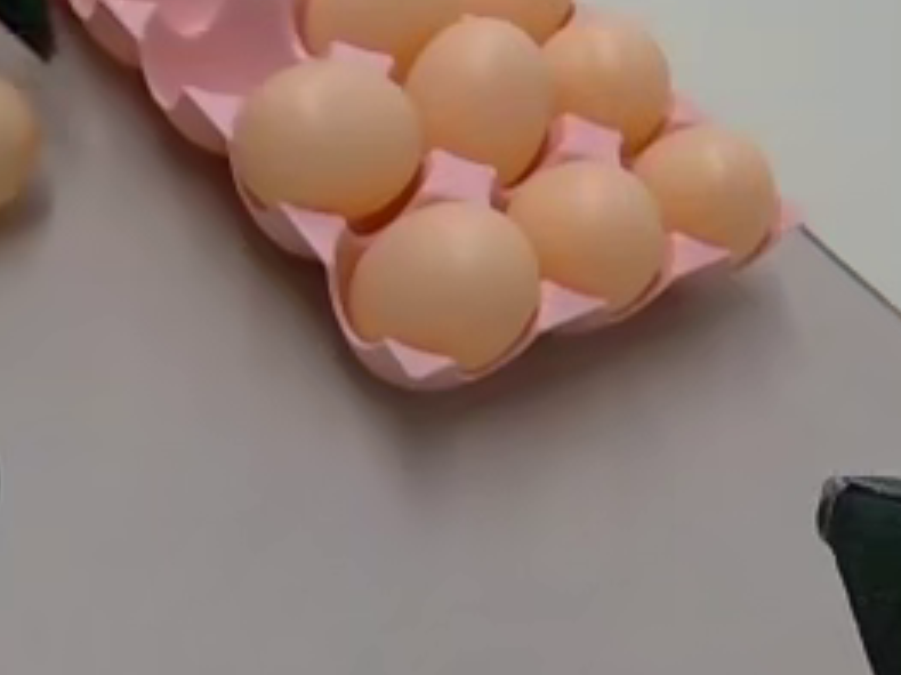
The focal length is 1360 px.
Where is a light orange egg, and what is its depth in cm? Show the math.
Position in the image: (484, 90)
Edge pixels: (417, 61), (551, 122)
Span in the image = √((551 − 417)² + (122 − 61)²) = 147 px
Physical span ≈ 3.7 cm
Distance = focal length × physical span / span in the image = 1360 × 3.7 / 147 = 34.2 cm
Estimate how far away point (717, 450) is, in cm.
32.1
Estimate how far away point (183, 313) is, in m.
0.322
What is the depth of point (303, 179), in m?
0.308
